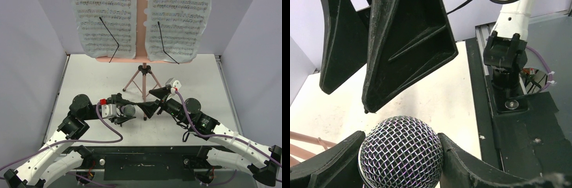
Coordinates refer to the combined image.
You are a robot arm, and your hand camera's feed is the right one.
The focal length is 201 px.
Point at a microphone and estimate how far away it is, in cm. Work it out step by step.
Location: (401, 155)
Edge pixels: (359, 169), (441, 169)
Size in pixels = 441 - 359 = 82 px
Physical size ~ 4.3 cm
Depth = focal length * physical size / size in pixels = 201 * 4.3 / 82 = 10.5 cm
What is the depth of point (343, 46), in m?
0.205
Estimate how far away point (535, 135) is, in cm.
42.9
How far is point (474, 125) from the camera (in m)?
0.496
